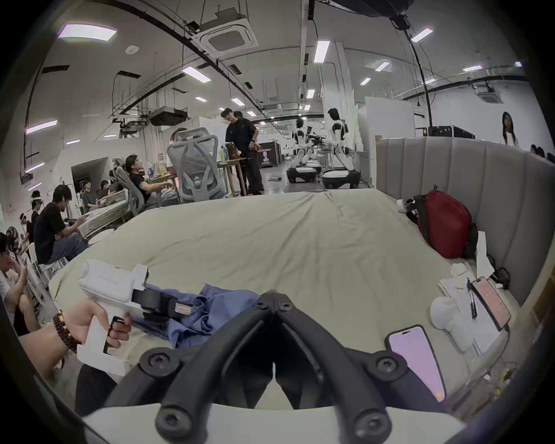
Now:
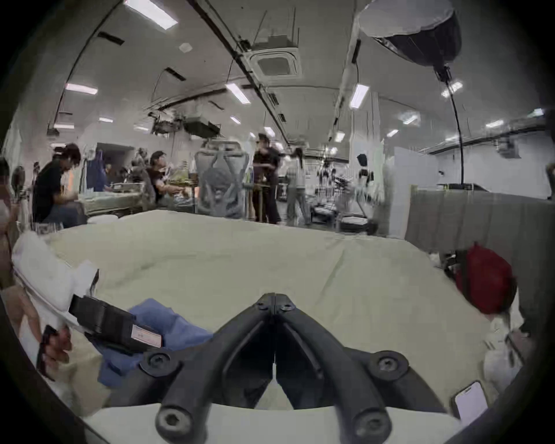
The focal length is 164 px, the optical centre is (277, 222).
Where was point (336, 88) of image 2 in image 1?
[297, 46]
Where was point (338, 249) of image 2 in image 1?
[307, 209]
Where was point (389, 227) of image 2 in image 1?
[370, 176]
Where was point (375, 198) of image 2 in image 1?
[353, 149]
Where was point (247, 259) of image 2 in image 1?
[225, 234]
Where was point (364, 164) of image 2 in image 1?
[336, 118]
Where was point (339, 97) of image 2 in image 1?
[302, 55]
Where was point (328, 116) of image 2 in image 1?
[295, 74]
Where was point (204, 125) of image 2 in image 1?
[170, 113]
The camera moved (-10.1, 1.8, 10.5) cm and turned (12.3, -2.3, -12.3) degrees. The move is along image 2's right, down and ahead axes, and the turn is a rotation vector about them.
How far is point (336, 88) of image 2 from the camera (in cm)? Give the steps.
Same point in image 1: (297, 46)
Lens distortion: too large to triangulate
Estimated depth ≈ 429.0 cm
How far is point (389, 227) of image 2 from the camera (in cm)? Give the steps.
Same point in image 1: (370, 176)
Lens distortion: too large to triangulate
Estimated depth ≈ 258.6 cm
